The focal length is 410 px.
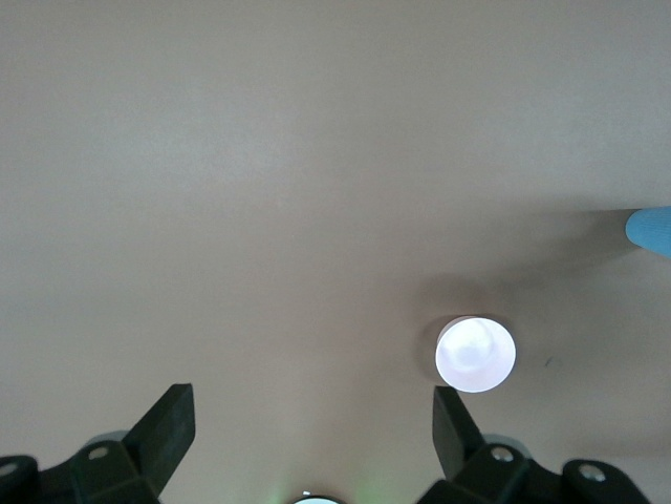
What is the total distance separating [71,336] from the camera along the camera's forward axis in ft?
2.174

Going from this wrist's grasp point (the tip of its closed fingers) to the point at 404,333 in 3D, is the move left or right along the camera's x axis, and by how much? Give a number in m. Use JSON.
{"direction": "right", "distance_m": 0.114}

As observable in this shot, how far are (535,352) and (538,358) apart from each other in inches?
0.49

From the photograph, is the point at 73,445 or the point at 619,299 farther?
the point at 73,445

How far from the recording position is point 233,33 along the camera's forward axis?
0.568 meters

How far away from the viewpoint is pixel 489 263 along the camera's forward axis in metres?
0.620

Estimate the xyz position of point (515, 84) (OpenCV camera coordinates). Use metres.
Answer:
(0.249, -0.243, 0.570)

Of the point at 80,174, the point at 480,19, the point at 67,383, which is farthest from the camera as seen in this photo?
the point at 67,383

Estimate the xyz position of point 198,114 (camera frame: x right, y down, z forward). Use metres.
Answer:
(-0.205, -0.206, 0.590)

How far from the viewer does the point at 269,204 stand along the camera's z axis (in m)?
0.612

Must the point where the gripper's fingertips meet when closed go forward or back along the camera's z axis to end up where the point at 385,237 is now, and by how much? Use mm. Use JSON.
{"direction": "forward", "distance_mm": 453}

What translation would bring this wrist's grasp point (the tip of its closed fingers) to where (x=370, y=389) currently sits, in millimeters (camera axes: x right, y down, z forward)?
(62, 154, 501)

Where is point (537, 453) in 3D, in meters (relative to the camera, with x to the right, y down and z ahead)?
(0.335, 0.331, 0.679)

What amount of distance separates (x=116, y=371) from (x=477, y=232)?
624 millimetres

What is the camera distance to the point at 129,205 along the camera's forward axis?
24.35 inches

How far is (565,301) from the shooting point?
62.8cm

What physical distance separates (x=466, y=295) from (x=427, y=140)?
243 millimetres

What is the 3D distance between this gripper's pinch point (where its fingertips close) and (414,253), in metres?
0.478

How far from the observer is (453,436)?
0.123 meters

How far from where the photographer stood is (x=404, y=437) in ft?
2.230

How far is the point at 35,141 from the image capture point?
60.4 cm

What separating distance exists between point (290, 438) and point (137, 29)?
671mm

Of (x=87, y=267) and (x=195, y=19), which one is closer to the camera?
(x=195, y=19)

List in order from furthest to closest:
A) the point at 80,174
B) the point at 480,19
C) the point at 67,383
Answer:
the point at 67,383 > the point at 80,174 > the point at 480,19

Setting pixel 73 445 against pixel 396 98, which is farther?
pixel 73 445

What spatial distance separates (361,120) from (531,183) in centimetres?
26.6

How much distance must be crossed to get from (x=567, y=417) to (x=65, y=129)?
2.984ft
